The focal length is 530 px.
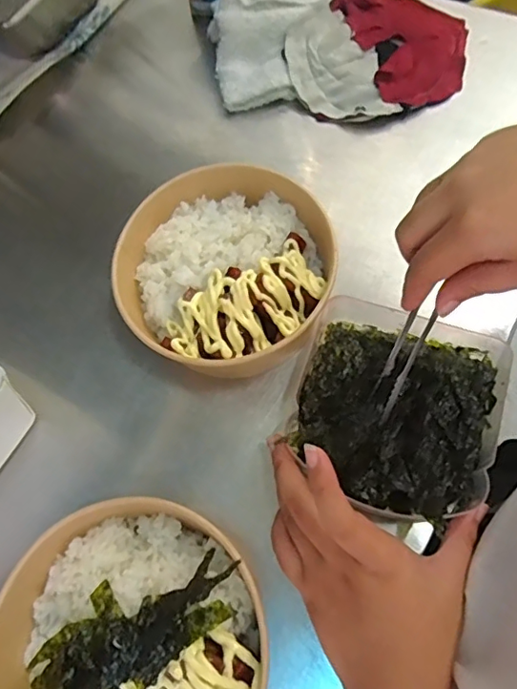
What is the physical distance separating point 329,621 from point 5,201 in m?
0.505

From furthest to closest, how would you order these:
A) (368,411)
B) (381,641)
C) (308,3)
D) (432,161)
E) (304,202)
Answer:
1. (308,3)
2. (432,161)
3. (304,202)
4. (368,411)
5. (381,641)

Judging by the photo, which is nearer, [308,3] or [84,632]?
[84,632]

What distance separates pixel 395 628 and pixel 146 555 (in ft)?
0.449

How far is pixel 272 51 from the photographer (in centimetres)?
46.3

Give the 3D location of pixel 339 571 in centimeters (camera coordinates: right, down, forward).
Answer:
(4.3, 12.2, 28.7)

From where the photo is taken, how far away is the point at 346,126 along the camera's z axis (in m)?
0.440

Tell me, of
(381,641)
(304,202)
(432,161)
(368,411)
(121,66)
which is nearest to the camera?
(381,641)

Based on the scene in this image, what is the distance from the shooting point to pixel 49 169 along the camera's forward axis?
57.9 centimetres

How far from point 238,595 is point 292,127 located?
0.360m

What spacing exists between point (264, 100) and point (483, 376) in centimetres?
28.8

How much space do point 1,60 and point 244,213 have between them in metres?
0.323

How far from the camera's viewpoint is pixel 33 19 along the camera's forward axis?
0.476 meters

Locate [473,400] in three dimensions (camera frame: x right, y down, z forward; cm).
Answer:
(13.4, 3.5, 33.3)

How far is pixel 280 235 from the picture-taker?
0.362 m

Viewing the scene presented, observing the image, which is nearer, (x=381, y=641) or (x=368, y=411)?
(x=381, y=641)

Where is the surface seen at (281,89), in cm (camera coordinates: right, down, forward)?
(2.0, -21.4, 44.7)

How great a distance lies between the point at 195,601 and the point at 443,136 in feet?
1.257

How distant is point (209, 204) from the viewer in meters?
0.379

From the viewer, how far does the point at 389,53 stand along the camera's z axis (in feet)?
1.471

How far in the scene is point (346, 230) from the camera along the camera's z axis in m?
0.420

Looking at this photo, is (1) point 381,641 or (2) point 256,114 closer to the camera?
(1) point 381,641

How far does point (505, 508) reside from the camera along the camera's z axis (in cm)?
30.0
